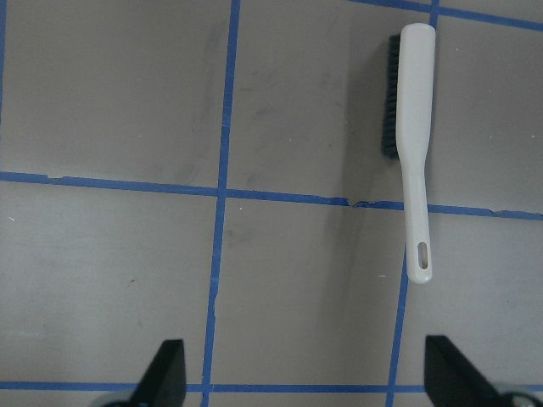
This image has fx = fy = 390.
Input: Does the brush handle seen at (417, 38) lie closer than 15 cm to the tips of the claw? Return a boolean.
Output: false
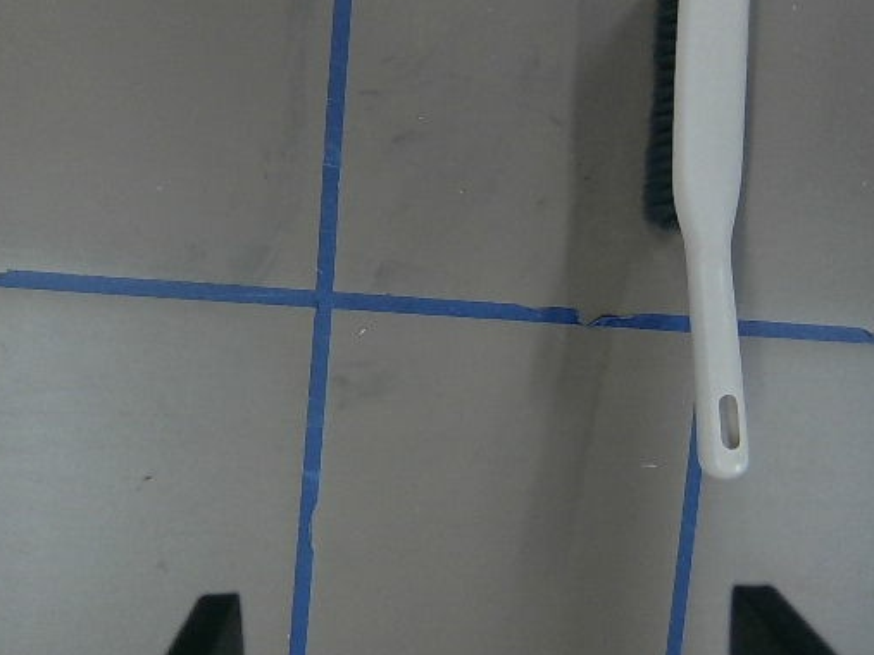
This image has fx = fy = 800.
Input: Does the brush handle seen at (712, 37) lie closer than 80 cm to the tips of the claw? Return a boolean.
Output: true
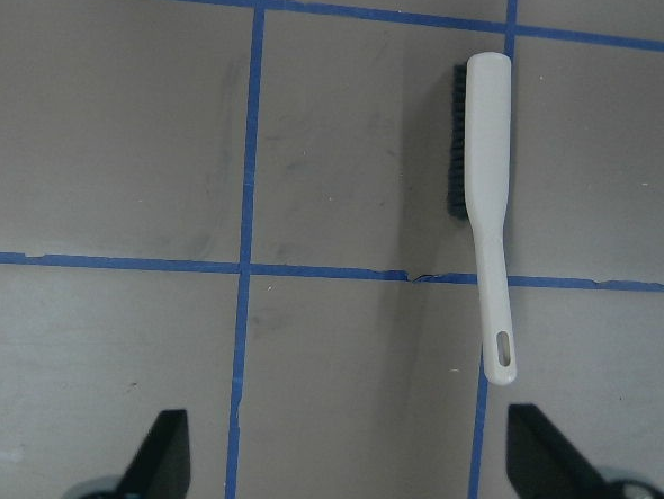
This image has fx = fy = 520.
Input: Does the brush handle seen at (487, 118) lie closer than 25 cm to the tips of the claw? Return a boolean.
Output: false
